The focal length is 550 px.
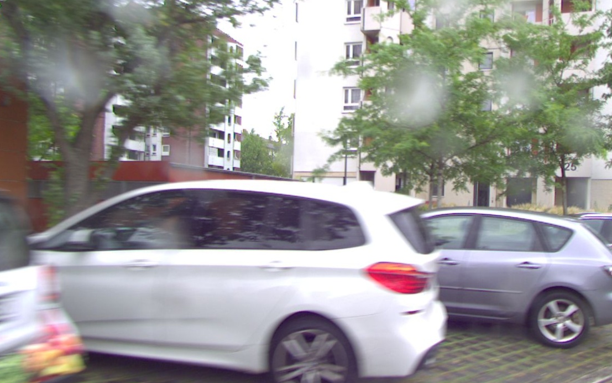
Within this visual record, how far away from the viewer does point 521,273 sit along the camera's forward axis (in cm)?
595

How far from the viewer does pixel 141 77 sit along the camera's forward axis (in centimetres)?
984

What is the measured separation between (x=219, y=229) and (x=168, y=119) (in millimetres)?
7039

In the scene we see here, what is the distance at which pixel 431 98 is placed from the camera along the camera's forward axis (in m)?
13.4

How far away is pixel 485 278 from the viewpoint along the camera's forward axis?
238 inches

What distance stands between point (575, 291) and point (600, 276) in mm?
301

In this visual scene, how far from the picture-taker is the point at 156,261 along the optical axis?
4.37m

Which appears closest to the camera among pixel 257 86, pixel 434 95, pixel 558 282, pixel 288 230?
pixel 288 230

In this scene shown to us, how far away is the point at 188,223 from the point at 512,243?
4796 millimetres

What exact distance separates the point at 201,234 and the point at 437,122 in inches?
382

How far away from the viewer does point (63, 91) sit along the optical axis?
37.1 ft

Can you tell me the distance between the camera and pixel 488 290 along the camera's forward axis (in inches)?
237

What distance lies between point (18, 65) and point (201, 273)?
23.8 ft

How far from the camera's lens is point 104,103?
10538mm

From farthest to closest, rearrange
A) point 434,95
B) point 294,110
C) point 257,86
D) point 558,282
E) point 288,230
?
1. point 294,110
2. point 434,95
3. point 257,86
4. point 558,282
5. point 288,230

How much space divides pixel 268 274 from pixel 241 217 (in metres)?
0.49

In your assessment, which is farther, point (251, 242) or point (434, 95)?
point (434, 95)

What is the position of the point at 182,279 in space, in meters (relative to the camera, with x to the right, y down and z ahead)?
(-0.95, 0.66, 4.29)

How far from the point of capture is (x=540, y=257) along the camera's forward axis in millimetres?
5898

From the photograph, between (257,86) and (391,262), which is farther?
(257,86)

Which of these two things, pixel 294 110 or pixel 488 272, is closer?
pixel 488 272

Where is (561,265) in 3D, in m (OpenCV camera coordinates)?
(2.79, 0.78, 5.79)

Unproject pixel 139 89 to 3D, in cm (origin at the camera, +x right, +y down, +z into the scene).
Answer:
(-298, -176, 1019)
